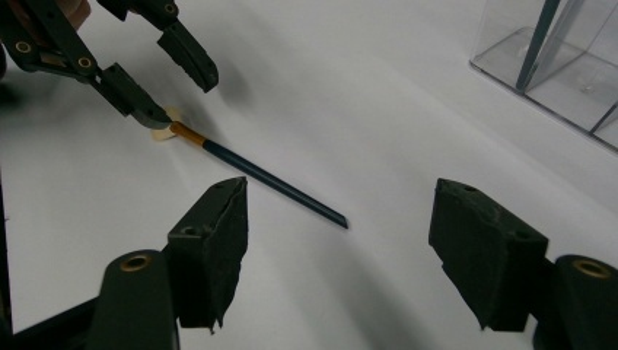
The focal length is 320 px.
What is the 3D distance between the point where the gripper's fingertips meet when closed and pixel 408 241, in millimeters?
63

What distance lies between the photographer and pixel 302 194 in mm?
175

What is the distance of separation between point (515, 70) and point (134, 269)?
0.229 meters

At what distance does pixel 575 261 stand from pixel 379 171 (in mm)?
118

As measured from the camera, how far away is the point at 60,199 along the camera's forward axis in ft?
0.703

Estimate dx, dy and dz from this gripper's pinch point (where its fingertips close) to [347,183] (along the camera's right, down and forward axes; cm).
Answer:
(1.3, -0.2, 6.6)

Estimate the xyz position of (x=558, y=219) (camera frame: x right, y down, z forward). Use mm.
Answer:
(117, 21, 146)

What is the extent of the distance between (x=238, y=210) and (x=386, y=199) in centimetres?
10.2

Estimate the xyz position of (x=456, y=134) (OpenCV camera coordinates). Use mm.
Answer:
(86, -23, 183)

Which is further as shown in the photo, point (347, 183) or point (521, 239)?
point (347, 183)

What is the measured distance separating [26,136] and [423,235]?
0.311 m

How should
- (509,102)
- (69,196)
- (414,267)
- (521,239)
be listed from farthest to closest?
(69,196)
(509,102)
(414,267)
(521,239)

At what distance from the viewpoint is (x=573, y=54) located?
154 mm

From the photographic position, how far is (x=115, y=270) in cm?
6.3

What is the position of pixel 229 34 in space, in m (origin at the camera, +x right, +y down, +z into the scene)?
(-0.072, -0.127, 0.286)

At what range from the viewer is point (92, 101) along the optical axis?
0.877ft

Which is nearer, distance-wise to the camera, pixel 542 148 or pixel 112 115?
pixel 542 148

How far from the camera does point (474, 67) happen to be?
0.209 meters

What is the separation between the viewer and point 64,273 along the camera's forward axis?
0.182 meters

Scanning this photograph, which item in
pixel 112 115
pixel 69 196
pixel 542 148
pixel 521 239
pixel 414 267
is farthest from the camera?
pixel 112 115

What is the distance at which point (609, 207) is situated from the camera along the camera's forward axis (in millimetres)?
145

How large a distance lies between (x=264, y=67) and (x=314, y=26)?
0.195 ft

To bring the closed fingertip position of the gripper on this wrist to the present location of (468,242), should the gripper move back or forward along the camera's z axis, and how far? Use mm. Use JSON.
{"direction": "back", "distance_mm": 32}

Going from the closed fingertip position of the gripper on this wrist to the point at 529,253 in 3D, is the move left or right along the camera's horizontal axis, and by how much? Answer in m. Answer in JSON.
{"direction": "right", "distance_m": 0.037}

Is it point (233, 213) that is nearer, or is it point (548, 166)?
point (233, 213)

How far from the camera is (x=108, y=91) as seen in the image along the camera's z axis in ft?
0.546

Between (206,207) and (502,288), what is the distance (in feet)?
0.232
